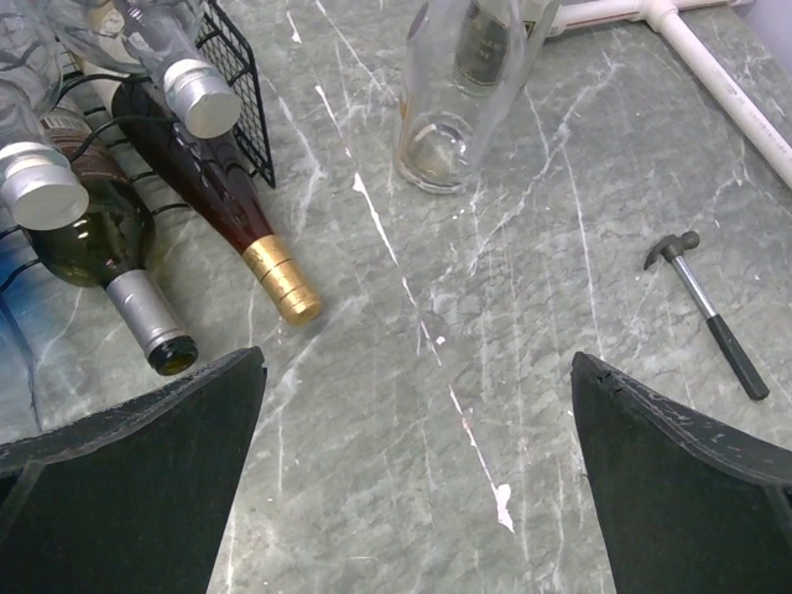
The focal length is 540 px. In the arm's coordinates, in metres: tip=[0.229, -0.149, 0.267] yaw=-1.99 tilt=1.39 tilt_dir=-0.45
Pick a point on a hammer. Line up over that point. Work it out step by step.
Hammer: at (670, 248)
Spot straight below the gripper: (352, 498)
Error right in the picture ~ 0.278 m
Error up in the picture ~ 0.234 m
Picture right, in the arm's axes = (cos(yaw), sin(yaw)) = (cos(-1.99), sin(-1.99)) = (-0.407, -0.913)
Picture up, in the arm's axes = (-sin(yaw), cos(yaw)) = (0.913, -0.407)
Move = error right * picture right + error up * picture up = 0.278 * (-0.407, -0.913) + 0.234 * (0.913, -0.407) = (0.100, -0.349) m
Target = tip + move = (0.229, -0.149) + (0.100, -0.349) = (0.329, -0.498) m
Length of the move = sqrt(0.100**2 + (-0.349)**2) = 0.363 m
Lined up already (within 0.02 m)? 0.363 >= 0.02, so no
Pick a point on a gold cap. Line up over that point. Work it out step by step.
Gold cap: at (298, 303)
Spot straight below the gripper: (352, 498)
Error right in the picture ~ -0.050 m
Error up in the picture ~ 0.118 m
Picture right, in the arm's axes = (cos(yaw), sin(yaw)) = (cos(-1.99), sin(-1.99)) = (-0.407, -0.913)
Picture up, in the arm's axes = (-sin(yaw), cos(yaw)) = (0.913, -0.407)
Move = error right * picture right + error up * picture up = -0.050 * (-0.407, -0.913) + 0.118 * (0.913, -0.407) = (0.128, -0.002) m
Target = tip + move = (0.229, -0.149) + (0.128, -0.002) = (0.357, -0.151) m
Length of the move = sqrt(0.128**2 + (-0.002)**2) = 0.128 m
Lined up already (within 0.02 m)? 0.128 >= 0.02, so no
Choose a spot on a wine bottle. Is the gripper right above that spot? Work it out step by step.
Wine bottle: at (90, 253)
Spot straight below the gripper: (352, 498)
Error right in the picture ~ -0.184 m
Error up in the picture ~ 0.132 m
Picture right, in the arm's axes = (cos(yaw), sin(yaw)) = (cos(-1.99), sin(-1.99)) = (-0.407, -0.913)
Picture up, in the arm's axes = (-sin(yaw), cos(yaw)) = (0.913, -0.407)
Move = error right * picture right + error up * picture up = -0.184 * (-0.407, -0.913) + 0.132 * (0.913, -0.407) = (0.195, 0.114) m
Target = tip + move = (0.229, -0.149) + (0.195, 0.114) = (0.424, -0.035) m
Length of the move = sqrt(0.195**2 + 0.114**2) = 0.226 m
Lined up (within 0.02 m)? 0.226 >= 0.02, so no
